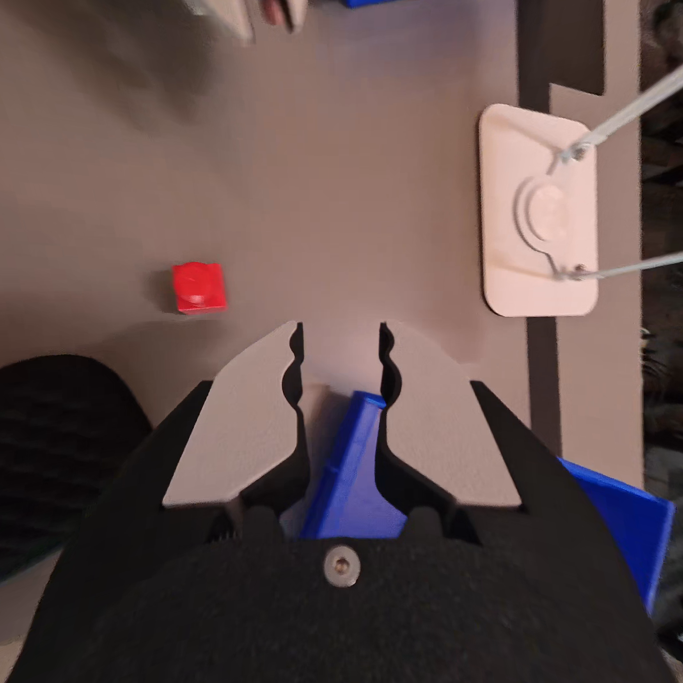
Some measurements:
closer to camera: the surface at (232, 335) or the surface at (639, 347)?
Pretty sure it's the surface at (232, 335).
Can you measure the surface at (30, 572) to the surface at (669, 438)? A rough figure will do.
My estimate is 67in.
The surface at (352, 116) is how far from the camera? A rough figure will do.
Around 12in.
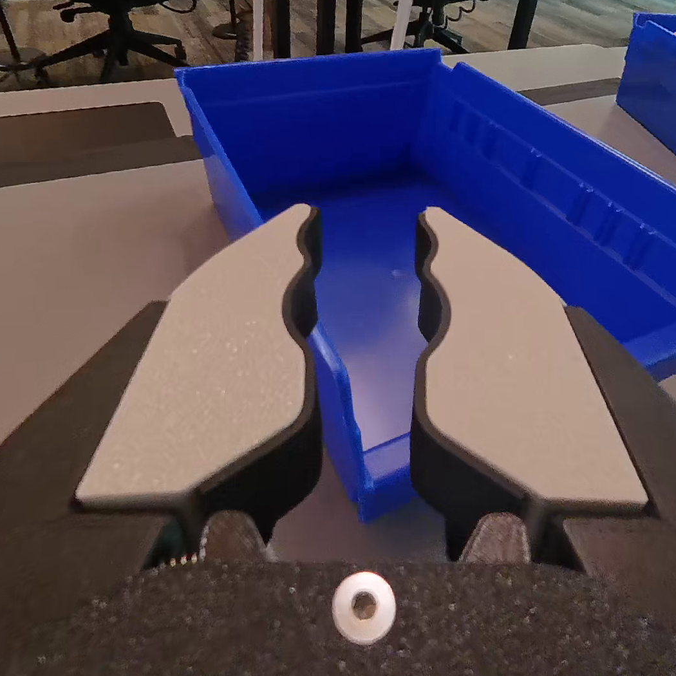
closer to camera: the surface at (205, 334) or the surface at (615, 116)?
Pretty sure it's the surface at (205, 334).
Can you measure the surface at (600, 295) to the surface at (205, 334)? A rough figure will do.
My estimate is 11in.
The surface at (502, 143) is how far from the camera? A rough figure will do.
Around 14in.
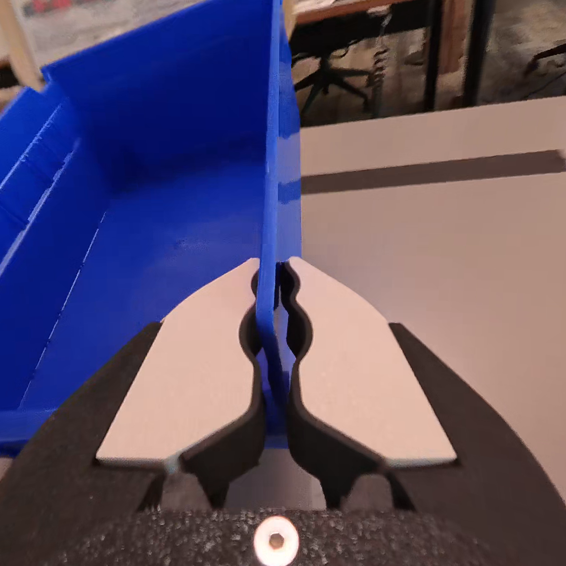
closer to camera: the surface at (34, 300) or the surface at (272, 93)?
Pretty sure it's the surface at (272, 93).
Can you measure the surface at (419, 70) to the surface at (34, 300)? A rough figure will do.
My estimate is 114in.
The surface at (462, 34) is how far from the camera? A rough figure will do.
Around 88in.
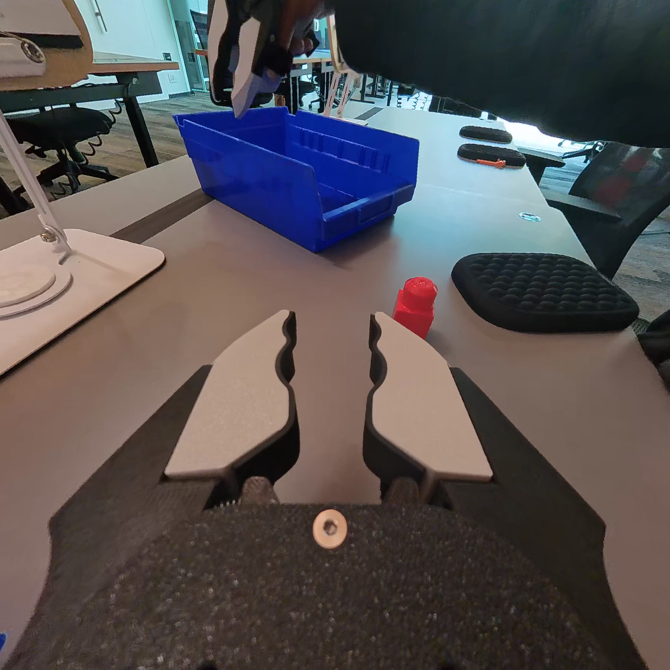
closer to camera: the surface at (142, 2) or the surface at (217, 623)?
Pretty sure it's the surface at (217, 623).
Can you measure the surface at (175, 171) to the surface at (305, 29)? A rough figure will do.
My estimate is 13in.
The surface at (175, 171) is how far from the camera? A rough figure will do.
Around 21in.
